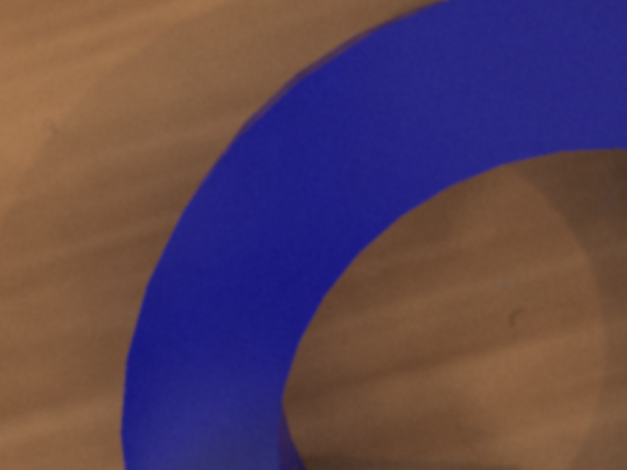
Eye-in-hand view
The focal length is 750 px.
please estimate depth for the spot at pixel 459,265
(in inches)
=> Around 4.5 in
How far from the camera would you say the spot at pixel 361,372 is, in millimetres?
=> Around 119 mm
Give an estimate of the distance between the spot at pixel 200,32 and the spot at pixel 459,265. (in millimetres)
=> Around 52 mm
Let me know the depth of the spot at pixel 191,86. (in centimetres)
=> Around 10.7 cm
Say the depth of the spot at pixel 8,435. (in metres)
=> Around 0.120 m
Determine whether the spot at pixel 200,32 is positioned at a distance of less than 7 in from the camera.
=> Yes
